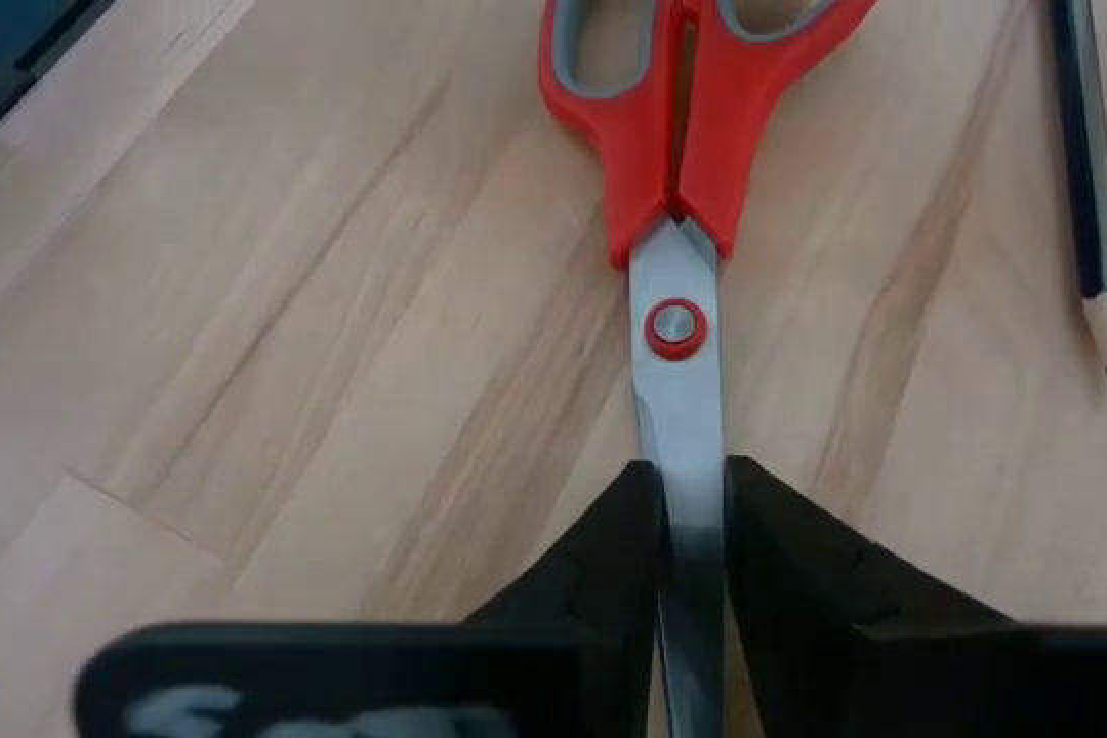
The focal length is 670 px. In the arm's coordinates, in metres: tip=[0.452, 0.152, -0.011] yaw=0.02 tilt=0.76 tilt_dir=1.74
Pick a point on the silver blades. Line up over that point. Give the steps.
Silver blades: at (679, 443)
Where the gripper would land: (685, 485)
Offset right in the picture ≈ -0.001 m
Offset up in the picture ≈ 0.004 m
Picture right, in the arm's axes = (cos(yaw), sin(yaw)) = (cos(0.02), sin(0.02)) = (1.000, 0.020)
Picture up, in the arm's axes = (-sin(yaw), cos(yaw)) = (-0.020, 1.000)
Move = offset right × picture right + offset up × picture up = -0.001 × (1.000, 0.020) + 0.004 × (-0.020, 1.000) = (-0.001, 0.004) m
Target = tip + move = (0.452, 0.152) + (-0.001, 0.004) = (0.451, 0.156) m
Length of the move = √((-0.001)² + 0.004²) = 0.004 m
Lined up already (within 0.02 m)? 0.004 < 0.02, so yes
